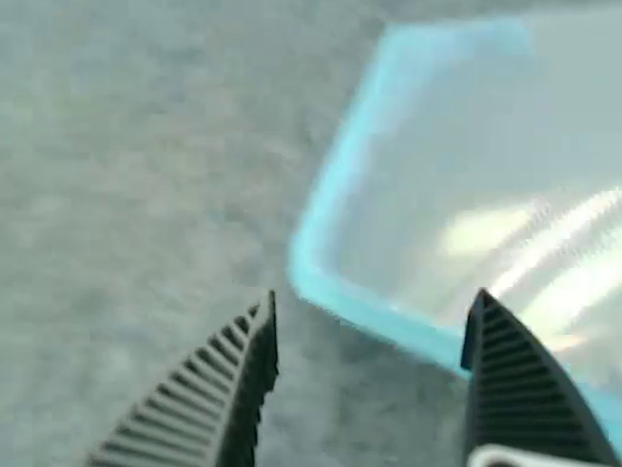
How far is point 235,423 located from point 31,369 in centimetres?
17.1

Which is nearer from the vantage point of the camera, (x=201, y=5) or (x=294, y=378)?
(x=294, y=378)

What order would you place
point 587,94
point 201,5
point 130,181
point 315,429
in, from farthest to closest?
point 201,5, point 130,181, point 587,94, point 315,429

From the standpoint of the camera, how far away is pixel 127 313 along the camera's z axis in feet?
0.764

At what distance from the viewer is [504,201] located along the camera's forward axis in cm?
22.2

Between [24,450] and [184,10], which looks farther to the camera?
[184,10]

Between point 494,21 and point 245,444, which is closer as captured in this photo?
point 245,444

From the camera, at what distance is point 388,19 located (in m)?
0.283

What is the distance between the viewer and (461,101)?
0.243 metres

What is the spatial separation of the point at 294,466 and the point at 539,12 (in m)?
0.246

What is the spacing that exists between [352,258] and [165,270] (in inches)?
3.22

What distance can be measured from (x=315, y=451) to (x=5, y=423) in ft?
0.403

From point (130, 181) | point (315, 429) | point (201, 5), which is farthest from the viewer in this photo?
point (201, 5)

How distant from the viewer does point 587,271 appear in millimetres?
205

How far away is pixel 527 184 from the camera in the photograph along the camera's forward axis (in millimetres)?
222

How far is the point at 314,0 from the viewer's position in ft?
0.963

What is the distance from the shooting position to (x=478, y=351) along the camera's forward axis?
0.341 ft

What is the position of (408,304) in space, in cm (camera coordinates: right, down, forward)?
(3.9, 2.8, 21.5)

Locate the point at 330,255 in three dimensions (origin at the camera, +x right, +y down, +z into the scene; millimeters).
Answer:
(8, 9, 228)

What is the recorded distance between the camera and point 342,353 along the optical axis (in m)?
0.217

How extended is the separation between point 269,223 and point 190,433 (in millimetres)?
160

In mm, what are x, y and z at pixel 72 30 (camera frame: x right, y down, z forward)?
(-130, -111, 303)

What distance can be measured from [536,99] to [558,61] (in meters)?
0.030
